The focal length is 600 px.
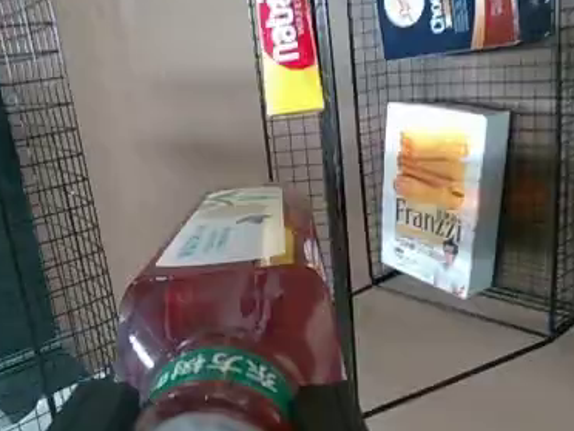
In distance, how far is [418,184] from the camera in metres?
0.526

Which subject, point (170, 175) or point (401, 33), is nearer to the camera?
point (401, 33)

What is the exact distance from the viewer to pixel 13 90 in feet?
4.853

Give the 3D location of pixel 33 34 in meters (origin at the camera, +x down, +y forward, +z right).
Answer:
(-0.395, 1.271, -0.555)

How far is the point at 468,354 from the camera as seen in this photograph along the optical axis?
0.596 m

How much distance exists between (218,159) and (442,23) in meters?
0.456

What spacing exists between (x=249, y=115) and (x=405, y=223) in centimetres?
30.1

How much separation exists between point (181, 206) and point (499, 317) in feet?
1.855

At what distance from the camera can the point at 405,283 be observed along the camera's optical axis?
63.4 cm

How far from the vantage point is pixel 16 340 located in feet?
5.767

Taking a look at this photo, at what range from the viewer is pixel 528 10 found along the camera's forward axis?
0.420 m

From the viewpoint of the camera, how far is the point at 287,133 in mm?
716

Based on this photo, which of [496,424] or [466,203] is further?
[496,424]

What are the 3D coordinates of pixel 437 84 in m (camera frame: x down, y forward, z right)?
(-0.116, 0.538, 0.133)

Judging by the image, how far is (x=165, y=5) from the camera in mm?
847

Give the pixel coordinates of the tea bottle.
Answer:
(249, 291)

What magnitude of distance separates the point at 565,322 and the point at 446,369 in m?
0.170

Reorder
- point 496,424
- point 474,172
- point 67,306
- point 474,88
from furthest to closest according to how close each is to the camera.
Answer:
point 67,306, point 496,424, point 474,88, point 474,172
